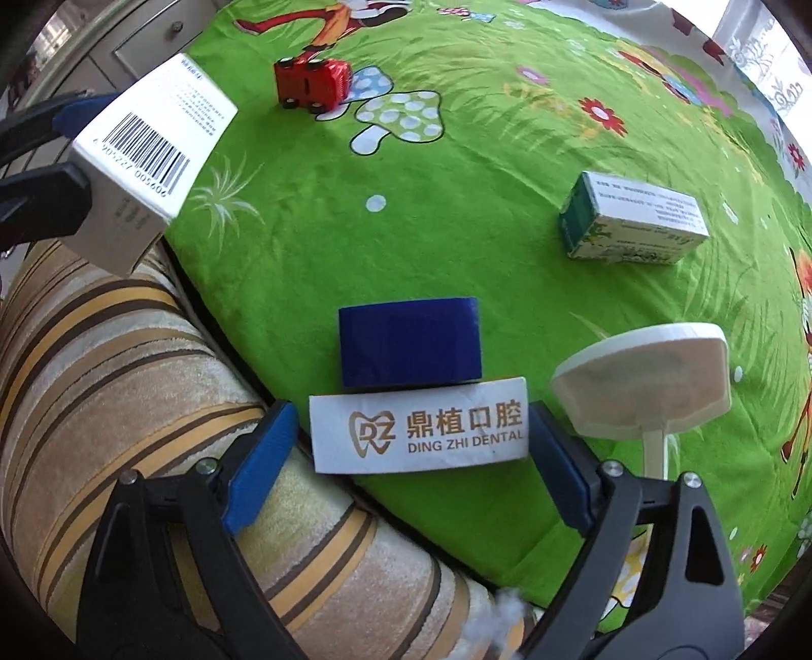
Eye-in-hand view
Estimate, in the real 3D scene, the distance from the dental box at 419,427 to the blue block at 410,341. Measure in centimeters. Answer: 3.0
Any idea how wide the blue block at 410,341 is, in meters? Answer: 0.029
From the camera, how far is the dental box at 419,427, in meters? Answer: 0.103
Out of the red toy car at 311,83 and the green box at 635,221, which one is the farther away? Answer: red toy car
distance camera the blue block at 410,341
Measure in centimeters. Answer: 10.1
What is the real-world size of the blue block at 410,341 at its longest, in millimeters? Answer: 47
